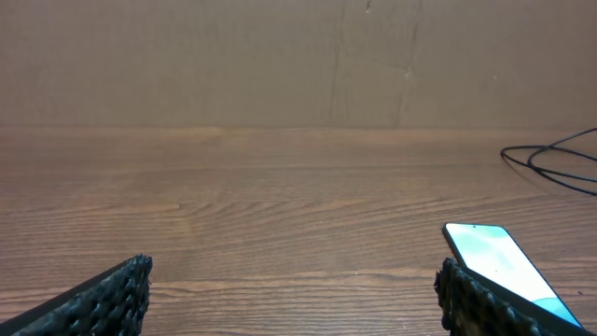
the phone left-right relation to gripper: right
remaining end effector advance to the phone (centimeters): 19.1
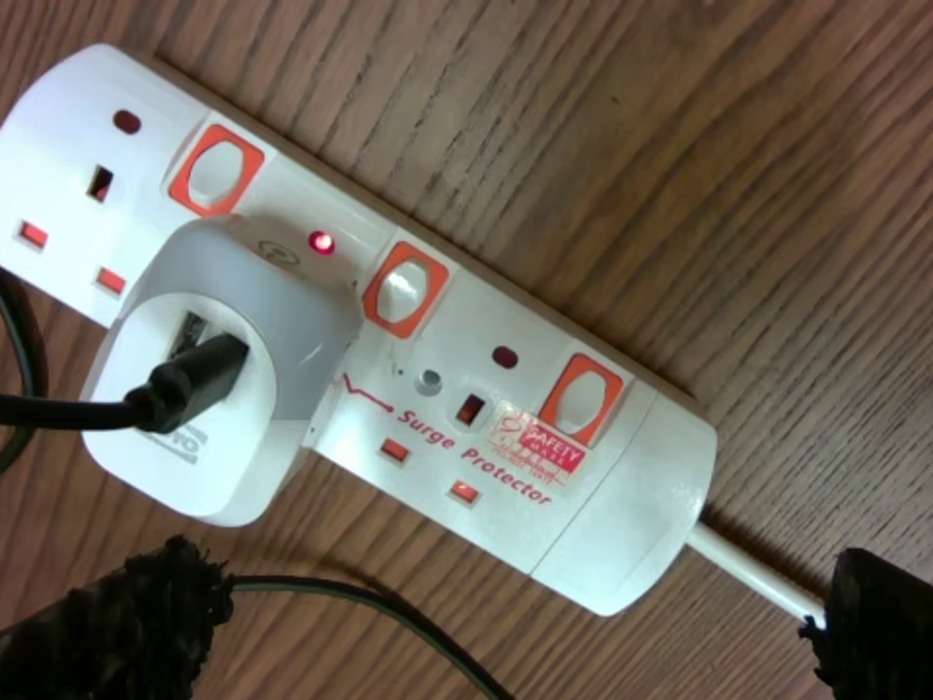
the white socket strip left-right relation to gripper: left
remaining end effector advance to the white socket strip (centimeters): 7.2
